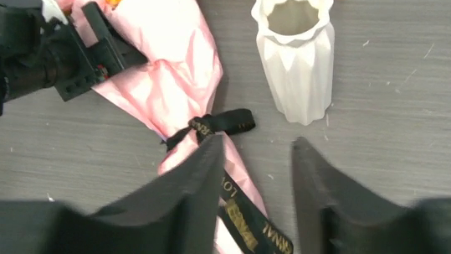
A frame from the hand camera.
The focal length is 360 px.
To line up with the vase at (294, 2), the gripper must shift right.
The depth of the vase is three hundred forty-five millimetres.
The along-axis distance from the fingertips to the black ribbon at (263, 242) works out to fifty-six millimetres.
